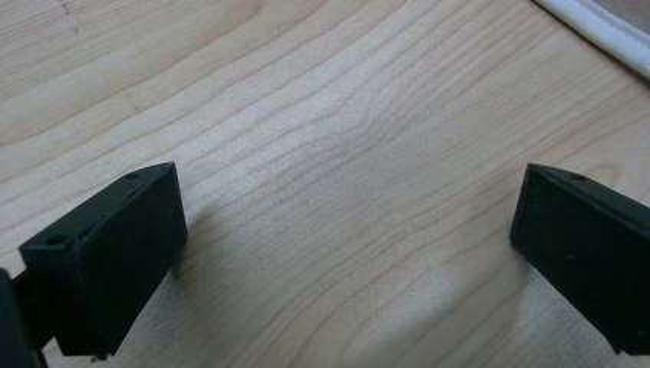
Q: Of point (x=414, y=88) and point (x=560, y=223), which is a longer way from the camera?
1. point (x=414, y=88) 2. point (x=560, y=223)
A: 1. point (x=414, y=88)
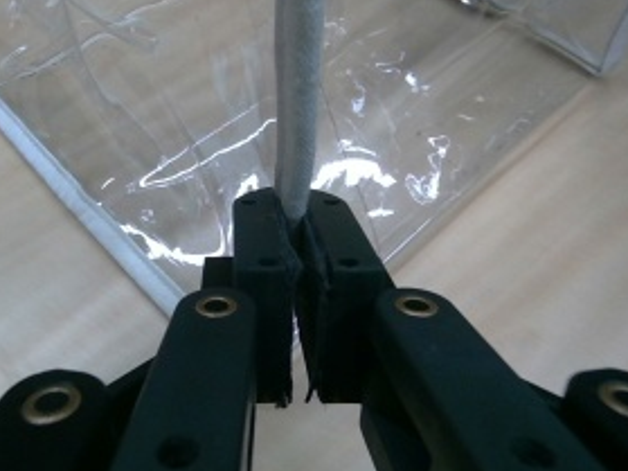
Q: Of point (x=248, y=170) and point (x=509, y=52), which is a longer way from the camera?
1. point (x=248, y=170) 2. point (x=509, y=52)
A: 2. point (x=509, y=52)
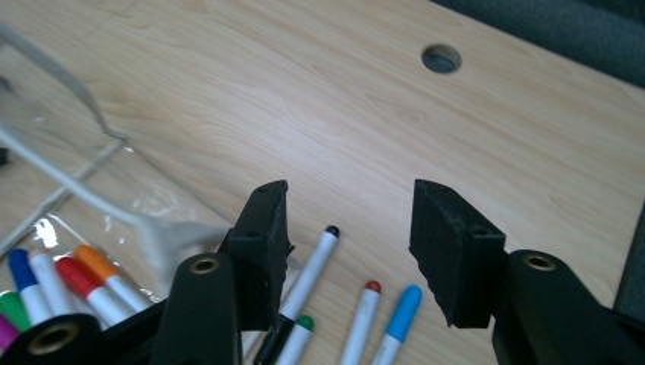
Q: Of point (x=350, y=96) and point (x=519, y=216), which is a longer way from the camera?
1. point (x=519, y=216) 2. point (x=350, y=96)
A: 2. point (x=350, y=96)
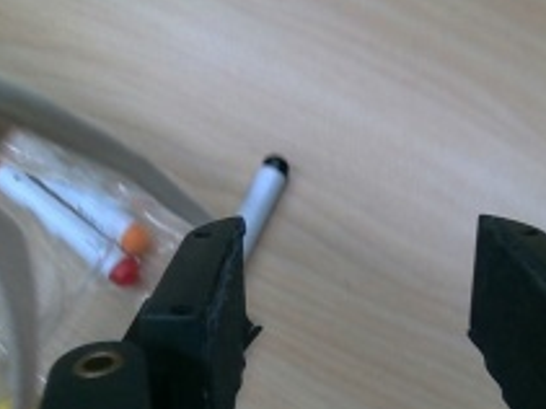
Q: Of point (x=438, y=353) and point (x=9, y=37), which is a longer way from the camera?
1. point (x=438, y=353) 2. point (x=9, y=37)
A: 2. point (x=9, y=37)
